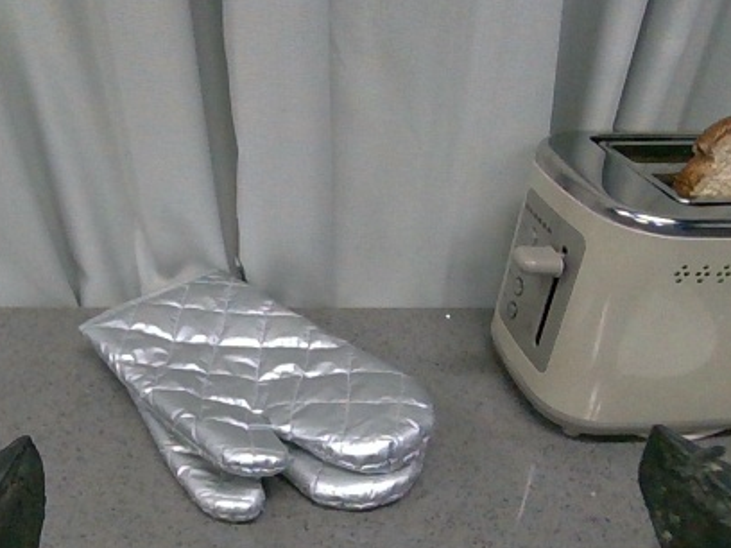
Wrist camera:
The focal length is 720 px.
left/right shift for the toaster at (654, 307) (inches; count right as positive): 9
the toaster at (654, 307) along-axis offset from the gripper tips (inches): 13
